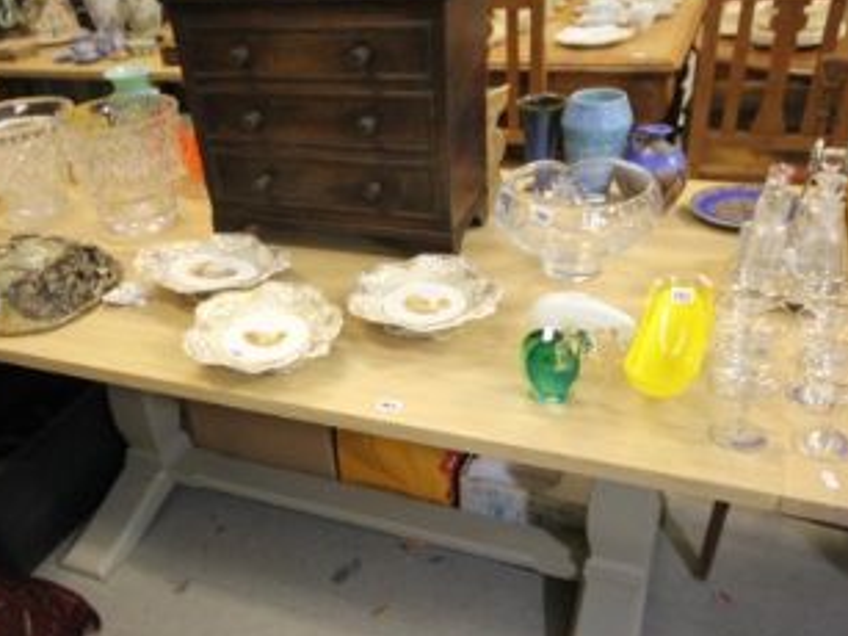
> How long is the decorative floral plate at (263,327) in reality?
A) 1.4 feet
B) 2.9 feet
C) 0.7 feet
C
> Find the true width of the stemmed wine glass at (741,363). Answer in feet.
0.2 feet
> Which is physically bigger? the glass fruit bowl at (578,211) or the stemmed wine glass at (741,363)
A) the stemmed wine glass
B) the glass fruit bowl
B
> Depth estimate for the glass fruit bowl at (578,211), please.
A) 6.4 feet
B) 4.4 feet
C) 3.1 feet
B
